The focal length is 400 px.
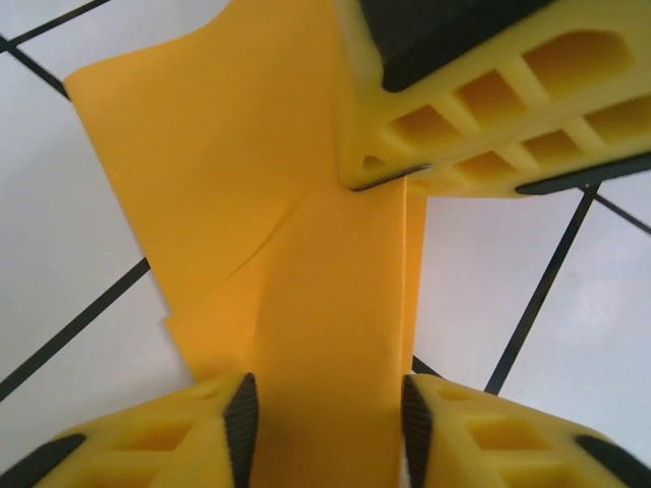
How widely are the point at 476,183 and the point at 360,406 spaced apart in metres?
0.057

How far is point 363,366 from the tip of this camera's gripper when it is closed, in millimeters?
10

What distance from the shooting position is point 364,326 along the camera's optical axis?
0.098 m

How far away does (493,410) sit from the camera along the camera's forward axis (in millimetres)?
72

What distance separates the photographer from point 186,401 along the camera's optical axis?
0.076 metres

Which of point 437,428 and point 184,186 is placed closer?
point 437,428

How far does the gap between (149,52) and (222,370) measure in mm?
124

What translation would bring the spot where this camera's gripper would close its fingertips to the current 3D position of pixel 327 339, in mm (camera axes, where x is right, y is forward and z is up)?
(-1, 7, 11)

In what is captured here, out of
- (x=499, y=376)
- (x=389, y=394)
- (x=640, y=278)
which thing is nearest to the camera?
(x=389, y=394)

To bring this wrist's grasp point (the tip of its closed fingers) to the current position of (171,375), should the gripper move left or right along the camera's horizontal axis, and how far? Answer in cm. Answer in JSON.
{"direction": "left", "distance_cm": 4.1}

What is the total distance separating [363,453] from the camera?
0.306 feet

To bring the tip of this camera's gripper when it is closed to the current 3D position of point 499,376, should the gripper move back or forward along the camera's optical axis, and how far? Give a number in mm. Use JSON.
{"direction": "forward", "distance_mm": 23}

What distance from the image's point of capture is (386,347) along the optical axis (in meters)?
0.095

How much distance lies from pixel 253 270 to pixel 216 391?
0.040 metres

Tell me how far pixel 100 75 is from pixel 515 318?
0.166 meters

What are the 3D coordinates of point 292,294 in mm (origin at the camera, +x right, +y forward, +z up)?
(-8, 108, -13)

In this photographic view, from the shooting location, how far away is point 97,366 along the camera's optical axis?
0.102m

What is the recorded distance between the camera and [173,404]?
7.5 centimetres

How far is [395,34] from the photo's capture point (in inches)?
2.15

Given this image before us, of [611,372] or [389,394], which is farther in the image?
[611,372]

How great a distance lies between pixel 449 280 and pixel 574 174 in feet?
0.194

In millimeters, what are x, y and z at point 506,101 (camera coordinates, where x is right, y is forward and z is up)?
(28, 62, 22)

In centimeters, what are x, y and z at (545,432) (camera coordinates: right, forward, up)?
(3.6, 6.4, -3.0)

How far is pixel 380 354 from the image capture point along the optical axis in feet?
0.313

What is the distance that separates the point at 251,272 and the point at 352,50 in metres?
0.069

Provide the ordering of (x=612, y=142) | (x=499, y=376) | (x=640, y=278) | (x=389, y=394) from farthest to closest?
(x=640, y=278) → (x=499, y=376) → (x=389, y=394) → (x=612, y=142)

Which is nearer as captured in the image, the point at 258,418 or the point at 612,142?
the point at 612,142
